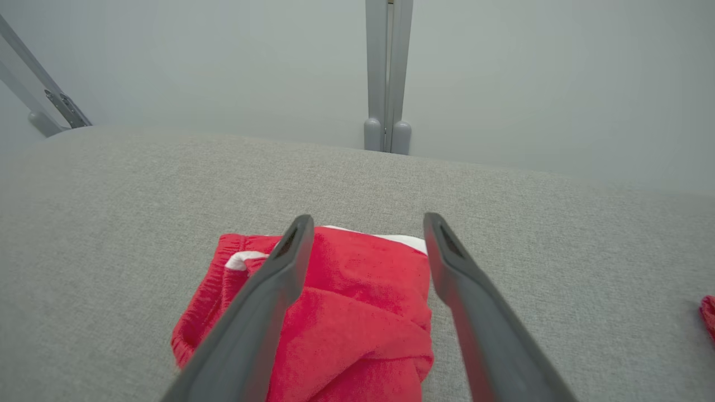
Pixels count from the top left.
Less than 10 in from the camera: is that where the garment at pixel (357, 312) is?
Answer:
Yep
Check which of the surface at (226, 61) and the surface at (236, 117) is farther from the camera.
Answer:
surface at (236, 117)
What is the Euclidean distance between the surface at (58, 117) and the garment at pixel (357, 312), in inches?
Answer:
45.9
Checking: how far is the surface at (446, 71) from my camera right now, in inches?
Answer:
19.8
How much extra depth does the surface at (58, 117) have over the surface at (325, 364), in inches?
Answer:
25.8
So how far away from us is the surface at (453, 285) in this picture, in inches?
Answer:
3.0
